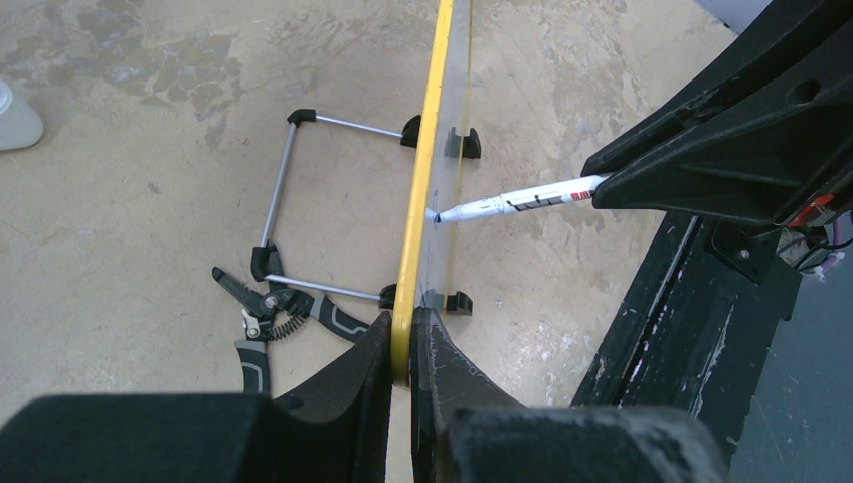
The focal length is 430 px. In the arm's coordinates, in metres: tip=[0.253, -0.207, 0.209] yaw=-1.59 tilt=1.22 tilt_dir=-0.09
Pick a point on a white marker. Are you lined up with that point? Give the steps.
White marker: at (572, 190)
Where the gripper would land if lowered vertically: (410, 316)
Gap right in the image ~ 0.075 m
Gap up in the image ~ 0.062 m
Image right, in the arm's axes = (cos(yaw), sin(yaw)) = (cos(-1.59), sin(-1.59)) = (-0.019, -1.000)
Image up, in the arm's axes = (-sin(yaw), cos(yaw)) = (1.000, -0.019)
Move = gap right * image right + gap up * image up = 0.075 * (-0.019, -1.000) + 0.062 * (1.000, -0.019) = (0.061, -0.076) m
Goal = tip + move = (0.253, -0.207) + (0.061, -0.076) = (0.314, -0.283) m
Distance to move = sqrt(0.061**2 + (-0.076)**2) = 0.097 m
Lined up (within 0.02 m)? 0.097 >= 0.02, so no
